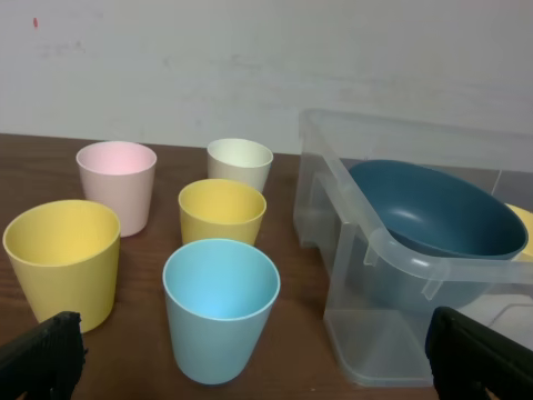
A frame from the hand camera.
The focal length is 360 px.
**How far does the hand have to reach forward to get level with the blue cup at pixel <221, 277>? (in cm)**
15.2 cm

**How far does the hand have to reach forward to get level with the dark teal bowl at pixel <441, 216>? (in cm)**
28.2 cm

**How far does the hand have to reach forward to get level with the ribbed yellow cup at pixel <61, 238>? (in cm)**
17.8 cm

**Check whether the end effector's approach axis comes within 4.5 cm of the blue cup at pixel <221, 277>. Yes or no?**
no

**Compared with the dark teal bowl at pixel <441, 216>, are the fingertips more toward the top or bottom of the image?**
bottom

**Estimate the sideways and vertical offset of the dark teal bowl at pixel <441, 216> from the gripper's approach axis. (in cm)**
21.6 cm to the right, then 12.0 cm down

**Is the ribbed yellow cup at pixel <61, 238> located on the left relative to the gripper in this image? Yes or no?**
yes

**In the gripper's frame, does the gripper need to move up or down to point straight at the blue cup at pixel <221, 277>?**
down

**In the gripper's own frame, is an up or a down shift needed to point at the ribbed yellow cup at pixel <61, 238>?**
down

